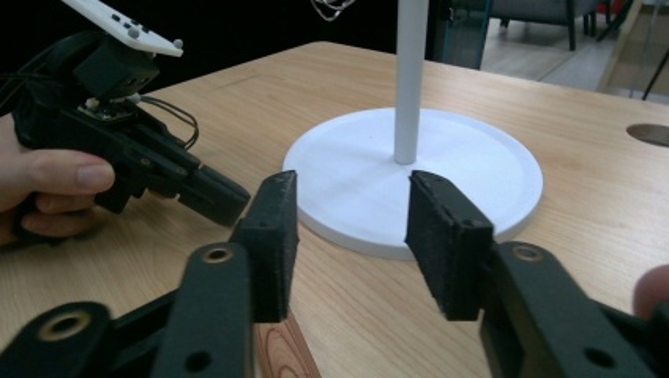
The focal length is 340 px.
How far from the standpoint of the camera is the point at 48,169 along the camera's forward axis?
187mm

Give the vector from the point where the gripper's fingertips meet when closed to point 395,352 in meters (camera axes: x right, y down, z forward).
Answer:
(0.022, 0.074, 0.057)

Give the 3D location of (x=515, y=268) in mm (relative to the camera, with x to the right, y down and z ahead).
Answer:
(35, 15, 65)

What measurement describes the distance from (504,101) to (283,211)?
39.9 centimetres

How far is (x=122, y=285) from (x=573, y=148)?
0.376 m

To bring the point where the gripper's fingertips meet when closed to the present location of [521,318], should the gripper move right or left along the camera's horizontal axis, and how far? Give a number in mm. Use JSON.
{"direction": "right", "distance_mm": 23}

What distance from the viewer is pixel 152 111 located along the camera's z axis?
0.445 m

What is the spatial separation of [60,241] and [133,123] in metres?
0.100

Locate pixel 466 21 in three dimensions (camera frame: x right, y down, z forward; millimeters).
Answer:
(673, -852, 1730)

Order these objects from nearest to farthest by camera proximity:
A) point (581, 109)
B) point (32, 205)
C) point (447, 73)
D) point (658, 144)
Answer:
point (32, 205)
point (658, 144)
point (581, 109)
point (447, 73)

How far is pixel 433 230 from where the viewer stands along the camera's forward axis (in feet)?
0.286

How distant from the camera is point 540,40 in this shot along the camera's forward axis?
9.871 feet

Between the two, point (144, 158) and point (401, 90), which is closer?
point (144, 158)

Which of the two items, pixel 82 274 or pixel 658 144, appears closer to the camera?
pixel 82 274

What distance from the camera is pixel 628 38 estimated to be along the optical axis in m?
1.154

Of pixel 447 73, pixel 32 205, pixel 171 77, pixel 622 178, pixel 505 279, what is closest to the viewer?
pixel 505 279

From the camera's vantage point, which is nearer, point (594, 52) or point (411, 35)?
point (411, 35)

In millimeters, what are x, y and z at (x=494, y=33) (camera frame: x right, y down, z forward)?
(1549, -1493, 3277)

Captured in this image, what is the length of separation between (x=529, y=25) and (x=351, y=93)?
12.575 feet

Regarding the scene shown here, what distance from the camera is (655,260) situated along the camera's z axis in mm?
204

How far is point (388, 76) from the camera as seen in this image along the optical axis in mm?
493

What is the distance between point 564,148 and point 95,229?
1.306 ft

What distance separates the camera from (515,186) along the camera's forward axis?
253 mm

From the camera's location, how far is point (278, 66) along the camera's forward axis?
1.849ft

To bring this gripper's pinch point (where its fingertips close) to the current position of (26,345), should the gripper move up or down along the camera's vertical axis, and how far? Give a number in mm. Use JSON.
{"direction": "down", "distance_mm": 17}

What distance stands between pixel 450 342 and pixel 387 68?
1.444 feet

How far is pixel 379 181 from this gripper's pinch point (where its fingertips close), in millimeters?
160
